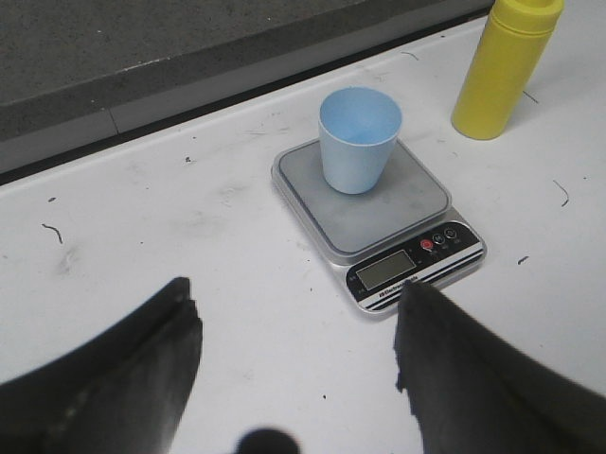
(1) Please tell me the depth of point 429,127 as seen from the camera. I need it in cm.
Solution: 57.8
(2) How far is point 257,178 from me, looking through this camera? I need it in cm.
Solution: 52.1
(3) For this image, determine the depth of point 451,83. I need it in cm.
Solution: 63.0
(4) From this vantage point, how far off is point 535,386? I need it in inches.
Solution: 2.8
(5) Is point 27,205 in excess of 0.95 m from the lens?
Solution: nope
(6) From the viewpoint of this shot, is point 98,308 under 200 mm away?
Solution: nope
